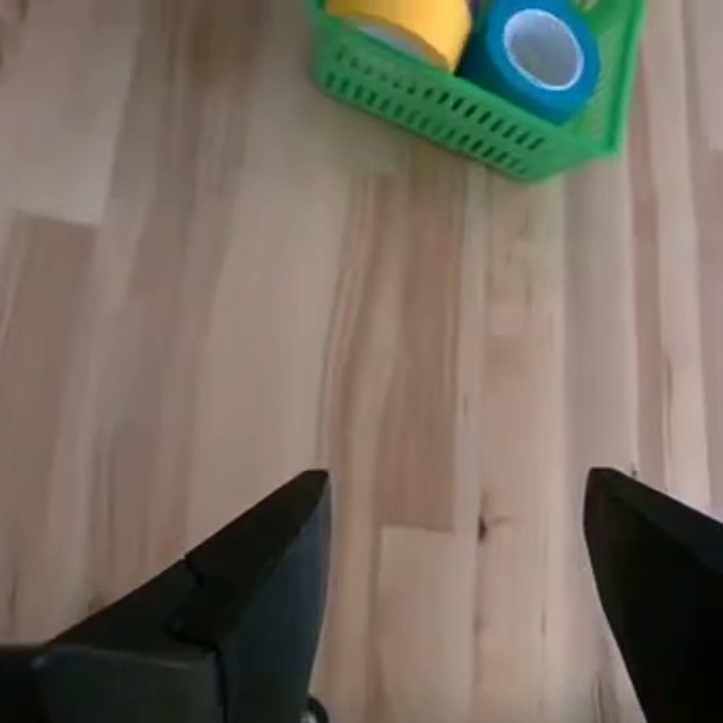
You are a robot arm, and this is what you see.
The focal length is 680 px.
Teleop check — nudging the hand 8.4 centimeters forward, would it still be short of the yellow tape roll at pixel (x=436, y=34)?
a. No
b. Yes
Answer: b.
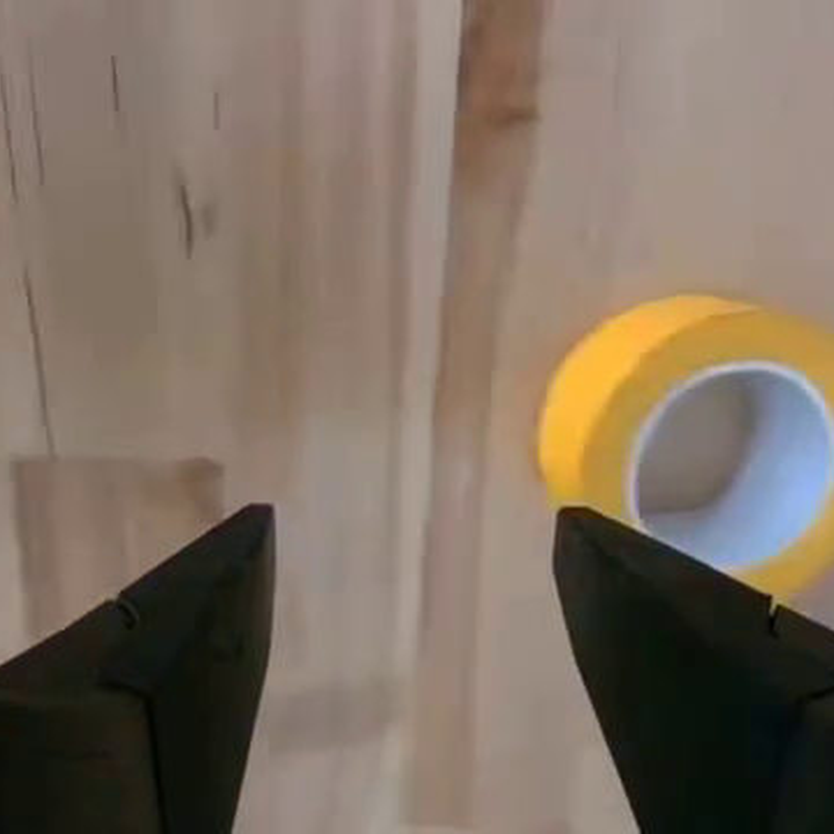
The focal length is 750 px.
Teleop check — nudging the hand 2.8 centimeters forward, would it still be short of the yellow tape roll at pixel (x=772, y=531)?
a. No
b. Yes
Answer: b.
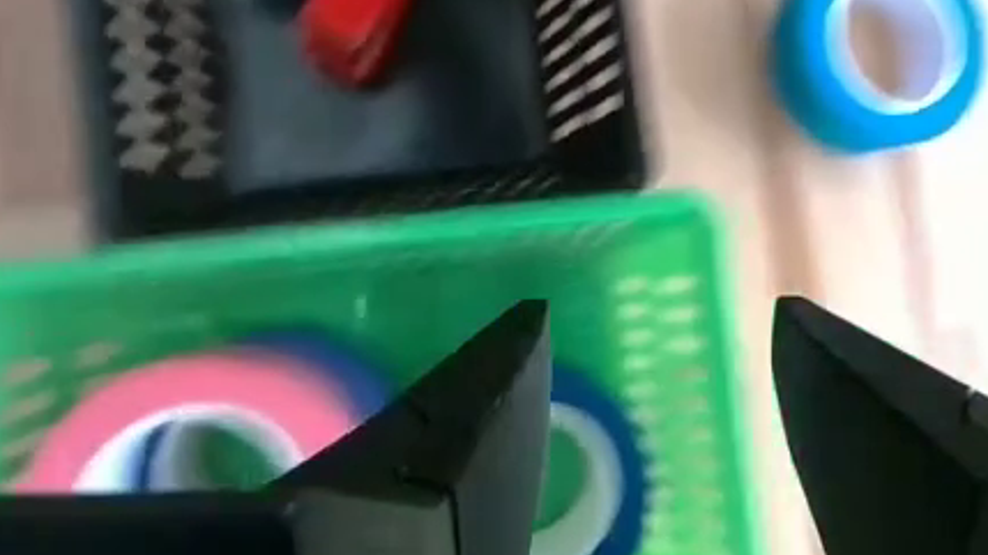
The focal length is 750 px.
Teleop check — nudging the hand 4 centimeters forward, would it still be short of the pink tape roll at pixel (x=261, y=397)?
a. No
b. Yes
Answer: a.
